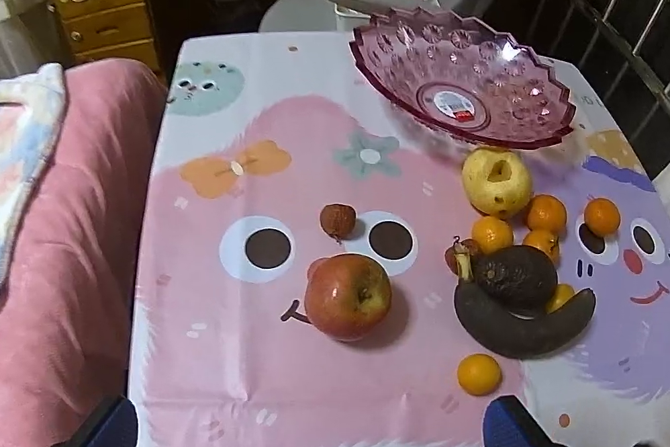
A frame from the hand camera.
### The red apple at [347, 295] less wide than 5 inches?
yes

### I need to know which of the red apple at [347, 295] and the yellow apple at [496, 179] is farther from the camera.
the yellow apple

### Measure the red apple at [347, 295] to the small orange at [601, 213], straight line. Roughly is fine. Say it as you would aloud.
twelve inches

